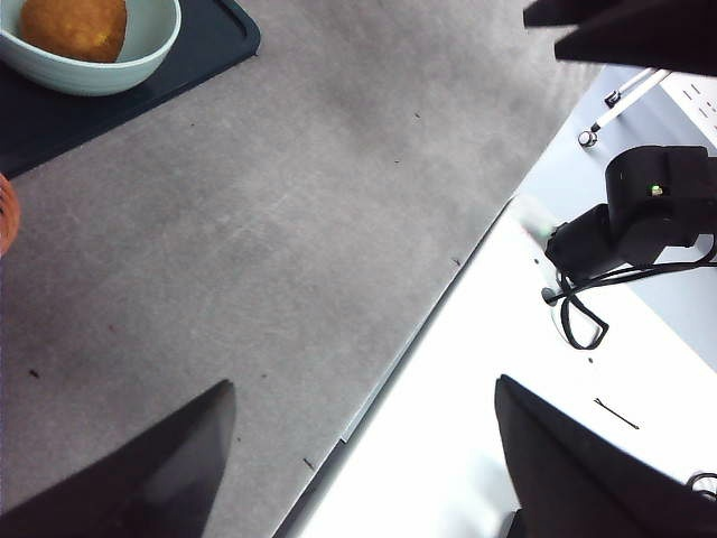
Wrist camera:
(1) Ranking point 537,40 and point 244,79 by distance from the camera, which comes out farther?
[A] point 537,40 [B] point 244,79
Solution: A
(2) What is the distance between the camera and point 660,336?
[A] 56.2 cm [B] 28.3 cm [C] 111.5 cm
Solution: A
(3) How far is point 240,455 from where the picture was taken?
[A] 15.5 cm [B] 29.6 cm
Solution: B
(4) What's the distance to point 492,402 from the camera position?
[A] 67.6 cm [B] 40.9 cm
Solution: B
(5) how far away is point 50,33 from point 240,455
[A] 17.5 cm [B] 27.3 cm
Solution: B
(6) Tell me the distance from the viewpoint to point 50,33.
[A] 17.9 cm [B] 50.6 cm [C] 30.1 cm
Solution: C
